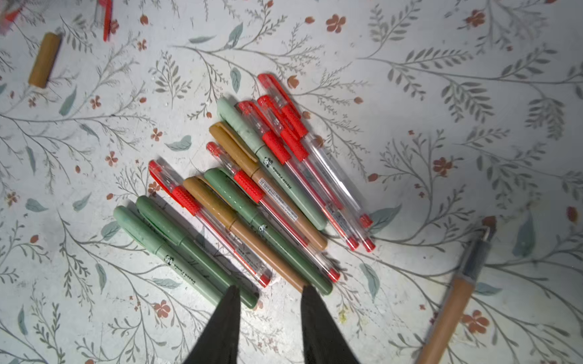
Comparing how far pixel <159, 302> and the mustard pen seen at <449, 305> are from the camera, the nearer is the mustard pen seen at <449, 305>.
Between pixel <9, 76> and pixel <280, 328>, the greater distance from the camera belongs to pixel <9, 76>.
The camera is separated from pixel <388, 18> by 7.5 in.
